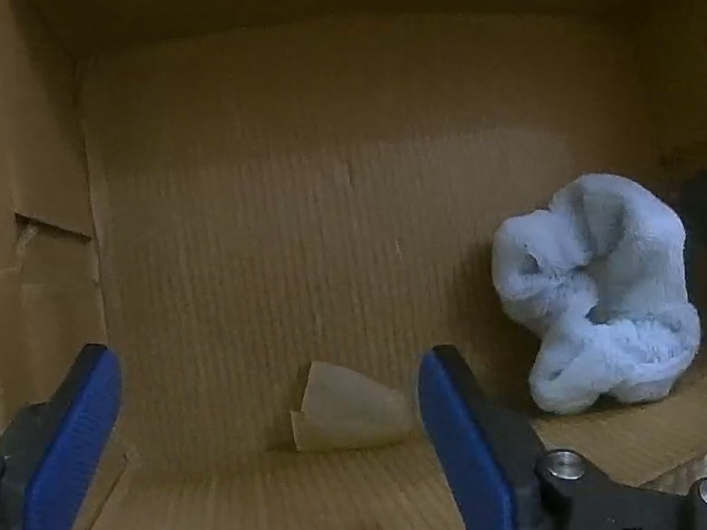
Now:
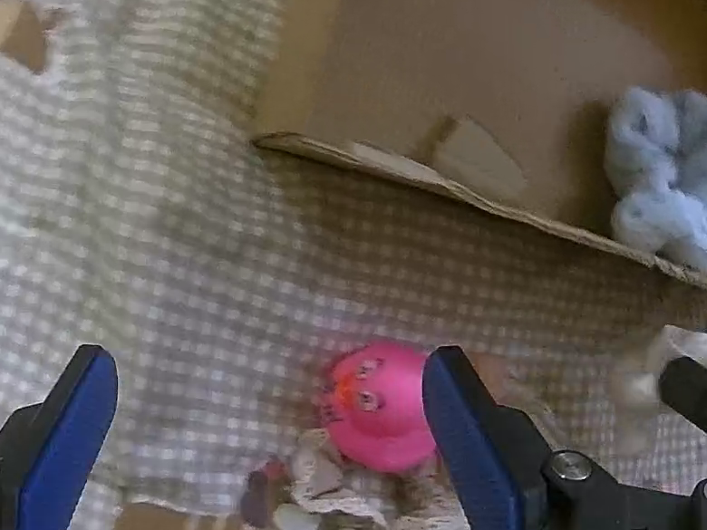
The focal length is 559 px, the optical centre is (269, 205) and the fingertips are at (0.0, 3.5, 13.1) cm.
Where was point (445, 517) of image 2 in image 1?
out of view
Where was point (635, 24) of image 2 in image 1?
[496, 118]
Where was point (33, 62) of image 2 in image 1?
out of view
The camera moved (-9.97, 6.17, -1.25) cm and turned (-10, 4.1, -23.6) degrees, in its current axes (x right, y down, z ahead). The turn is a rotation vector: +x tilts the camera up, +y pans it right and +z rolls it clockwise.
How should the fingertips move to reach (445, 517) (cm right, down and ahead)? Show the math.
Same point in image 1: out of view, so can't triangulate
Depth ≈ 17.0 cm
Right of the camera ≈ 6.3 cm
Down from the camera ≈ 11.1 cm
Offset = (right, down, depth) - fingertips = (6.3, 11.1, 17.0) - (0.0, 3.5, 13.1) = (6.3, 7.6, 3.9) cm
Is that point where the fingertips would close? no
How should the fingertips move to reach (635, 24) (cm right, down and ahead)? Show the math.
Same point in image 1: (496, 118)
Lens distortion: too large to triangulate
Depth ≈ 24.4 cm
Right of the camera ≈ 19.8 cm
Down from the camera ≈ -9.8 cm
Offset = (right, down, depth) - fingertips = (19.8, -9.8, 24.4) - (0.0, 3.5, 13.1) = (19.8, -13.3, 11.3) cm
Is that point where the fingertips would close? no
